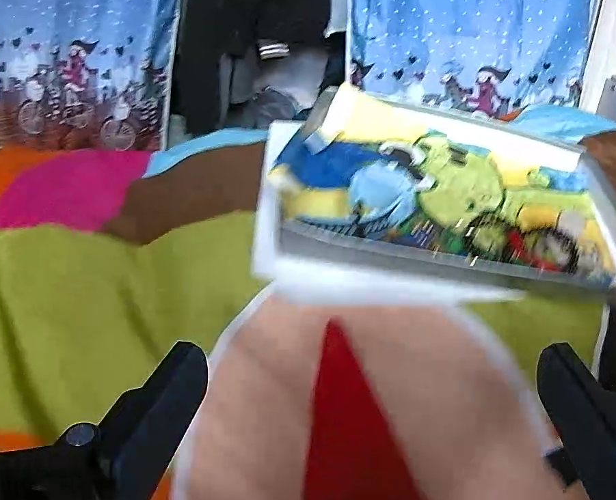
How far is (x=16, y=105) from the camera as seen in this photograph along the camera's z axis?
2.983 ft

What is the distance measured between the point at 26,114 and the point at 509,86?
1279 mm

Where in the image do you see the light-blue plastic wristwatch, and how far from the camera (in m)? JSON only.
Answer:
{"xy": [381, 196], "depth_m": 0.317}

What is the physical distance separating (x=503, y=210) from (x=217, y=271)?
0.275 meters

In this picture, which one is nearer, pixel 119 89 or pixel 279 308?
pixel 279 308

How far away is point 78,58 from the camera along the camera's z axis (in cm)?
86.6

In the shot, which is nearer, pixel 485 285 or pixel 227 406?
pixel 227 406

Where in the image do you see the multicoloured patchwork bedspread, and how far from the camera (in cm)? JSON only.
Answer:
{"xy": [23, 287], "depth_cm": 31.9}

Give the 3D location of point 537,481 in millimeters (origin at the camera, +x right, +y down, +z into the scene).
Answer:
(162, 176, 243)

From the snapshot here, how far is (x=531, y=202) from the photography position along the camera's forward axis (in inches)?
15.67

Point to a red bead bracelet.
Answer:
(524,240)

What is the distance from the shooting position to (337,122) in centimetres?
45.0

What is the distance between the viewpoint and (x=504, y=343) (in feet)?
0.941

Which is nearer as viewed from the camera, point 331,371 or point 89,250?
point 331,371

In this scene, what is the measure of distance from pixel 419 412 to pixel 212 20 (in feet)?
2.998

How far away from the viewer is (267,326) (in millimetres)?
289

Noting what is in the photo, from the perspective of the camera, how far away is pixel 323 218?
30.5 cm

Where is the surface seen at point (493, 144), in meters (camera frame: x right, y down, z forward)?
(0.222, -0.128, 0.460)

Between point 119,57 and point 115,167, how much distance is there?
54.8 centimetres

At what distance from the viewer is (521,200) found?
0.398 metres
